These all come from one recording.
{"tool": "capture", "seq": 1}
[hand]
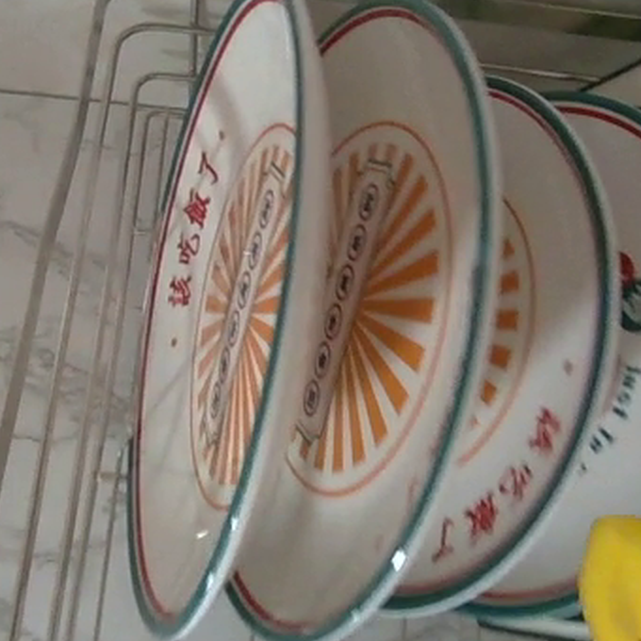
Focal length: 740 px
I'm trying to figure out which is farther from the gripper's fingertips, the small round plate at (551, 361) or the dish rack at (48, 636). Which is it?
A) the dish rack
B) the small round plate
A)
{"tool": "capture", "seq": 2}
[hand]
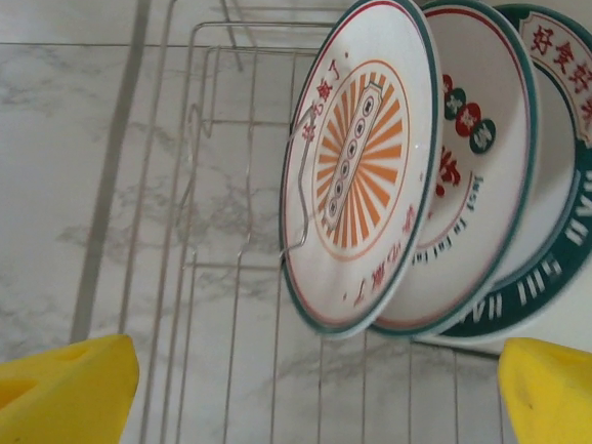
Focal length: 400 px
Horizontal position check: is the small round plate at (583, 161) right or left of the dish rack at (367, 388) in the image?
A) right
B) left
A)
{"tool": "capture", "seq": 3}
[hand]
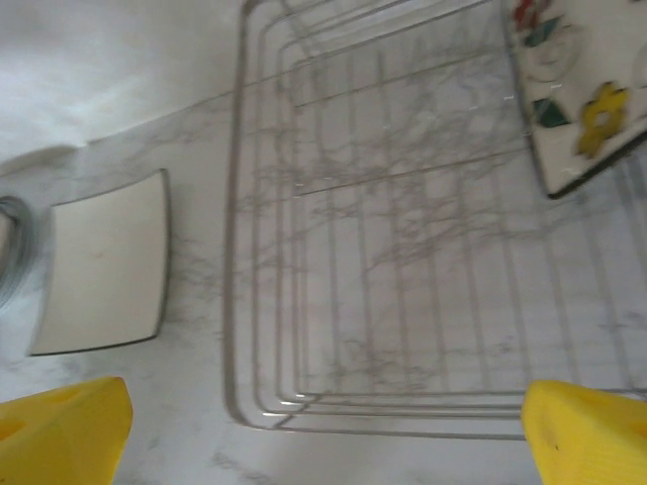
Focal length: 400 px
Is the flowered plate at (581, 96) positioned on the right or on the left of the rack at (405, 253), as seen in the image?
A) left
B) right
B)
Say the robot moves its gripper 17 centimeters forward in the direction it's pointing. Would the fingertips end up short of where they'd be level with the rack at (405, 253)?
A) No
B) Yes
B)
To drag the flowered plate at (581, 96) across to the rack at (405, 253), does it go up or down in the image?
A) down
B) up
A)
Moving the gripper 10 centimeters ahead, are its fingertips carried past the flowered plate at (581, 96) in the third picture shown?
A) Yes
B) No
B)
